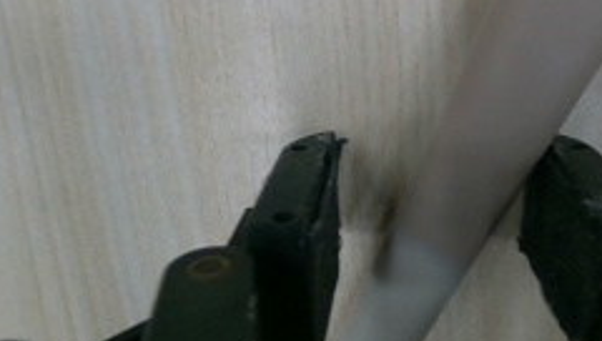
In the real scene, point x=467, y=36 and the pale handle at x=507, y=109 are separated by 2.2 centimeters, point to point.
The pale handle at x=507, y=109 has a depth from the camera of 9.7 centimeters.
Seen from the camera, point x=292, y=81 lies at a depth of 12.2 centimeters.
Point x=191, y=287 appears at a camera distance of 6.9 centimeters.
The straight-line distance between point x=191, y=287 and point x=440, y=144 is 5.8 centimeters.
Point x=467, y=36 lies at roughly 11.1 centimeters from the camera.
